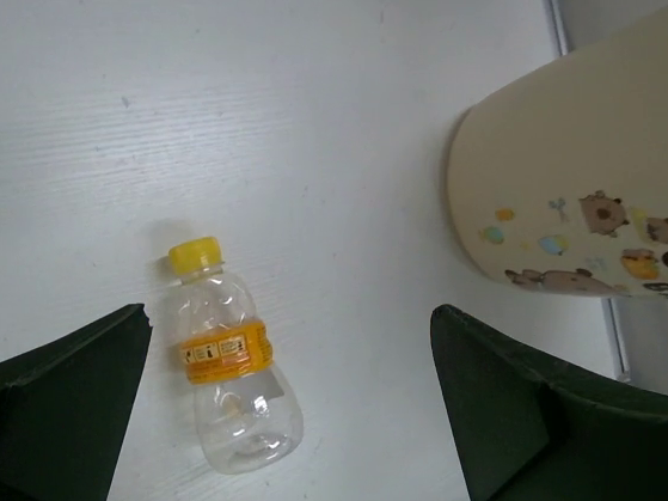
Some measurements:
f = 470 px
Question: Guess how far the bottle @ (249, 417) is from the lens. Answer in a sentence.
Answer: The estimated depth of the bottle @ (249, 417) from the camera is 0.323 meters.

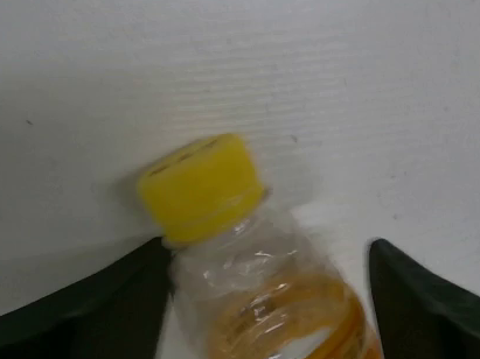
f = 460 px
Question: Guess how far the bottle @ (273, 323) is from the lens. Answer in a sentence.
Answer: The estimated depth of the bottle @ (273, 323) from the camera is 0.119 meters.

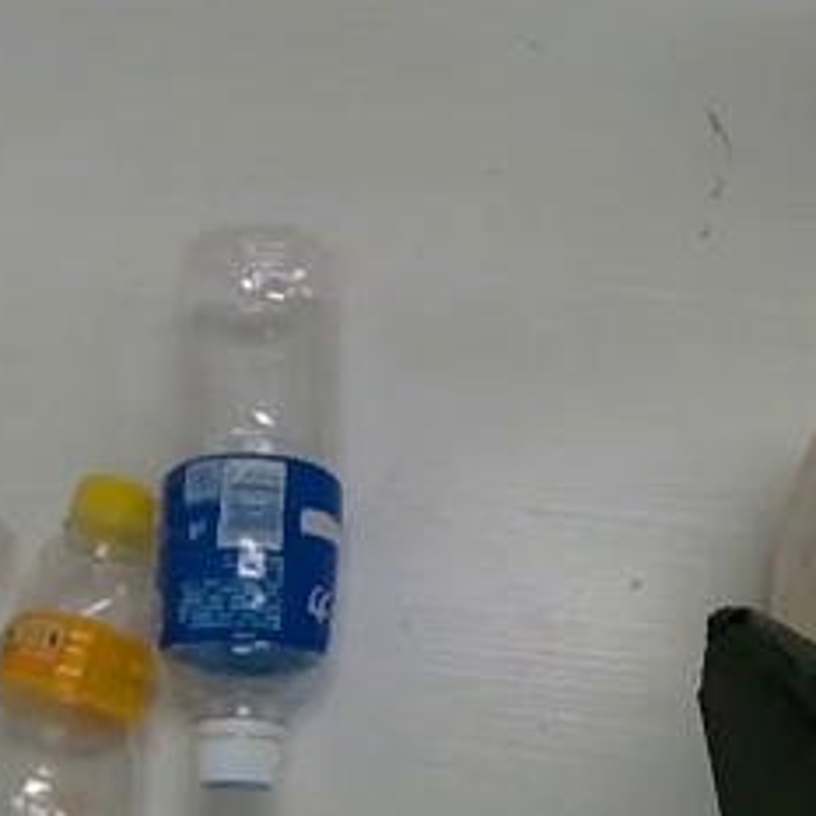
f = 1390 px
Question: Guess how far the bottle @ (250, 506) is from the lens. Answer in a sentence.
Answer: The estimated depth of the bottle @ (250, 506) from the camera is 0.484 meters.

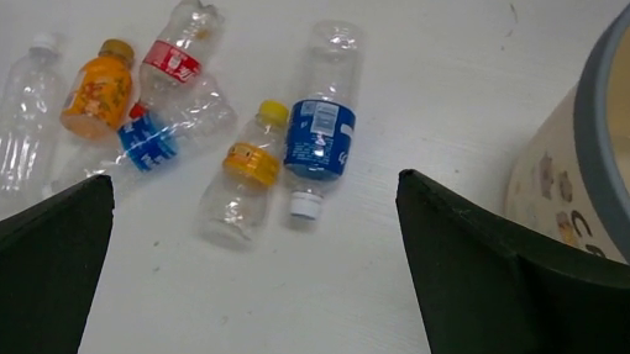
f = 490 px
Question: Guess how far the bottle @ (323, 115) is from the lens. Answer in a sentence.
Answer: The estimated depth of the bottle @ (323, 115) from the camera is 0.479 meters.

